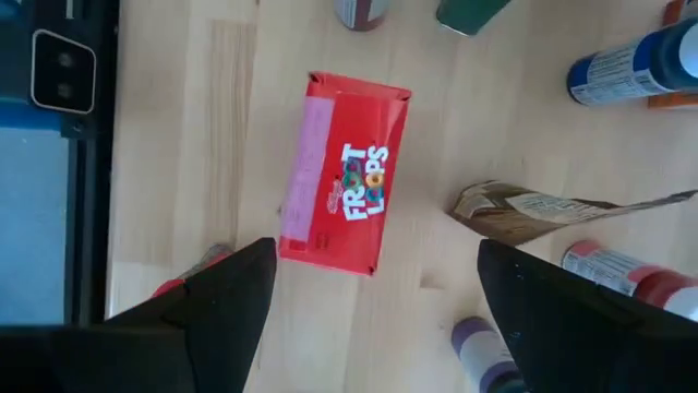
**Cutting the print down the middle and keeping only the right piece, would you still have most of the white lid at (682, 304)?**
yes

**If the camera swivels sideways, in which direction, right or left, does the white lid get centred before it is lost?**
right

